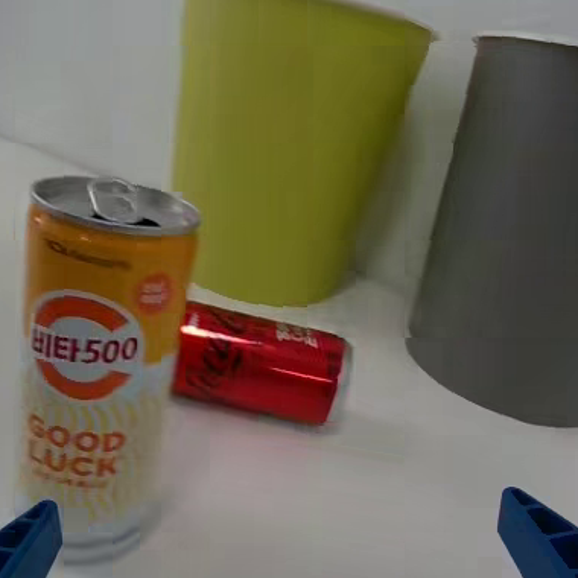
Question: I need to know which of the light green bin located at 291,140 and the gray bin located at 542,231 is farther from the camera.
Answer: The light green bin is further away.

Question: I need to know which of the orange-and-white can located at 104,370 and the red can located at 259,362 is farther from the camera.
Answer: The red can is further away.

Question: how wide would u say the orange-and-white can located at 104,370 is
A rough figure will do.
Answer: Just about 47 millimeters.

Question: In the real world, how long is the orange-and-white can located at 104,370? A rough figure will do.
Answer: Roughly 138 millimeters at its longest.

